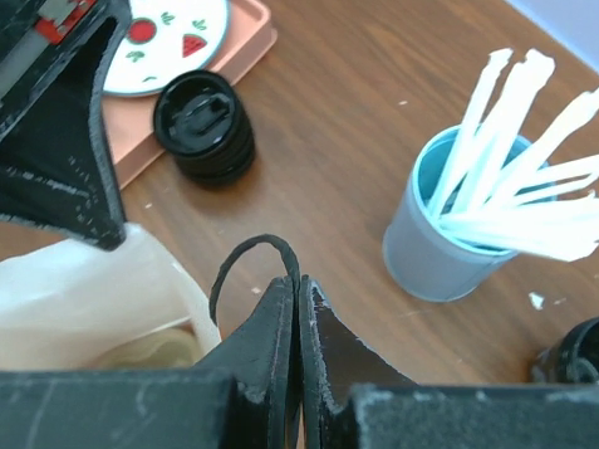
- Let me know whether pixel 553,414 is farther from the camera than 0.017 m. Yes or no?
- yes
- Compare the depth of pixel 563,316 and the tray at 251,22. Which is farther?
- the tray at 251,22
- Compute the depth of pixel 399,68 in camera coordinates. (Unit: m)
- 0.591 m
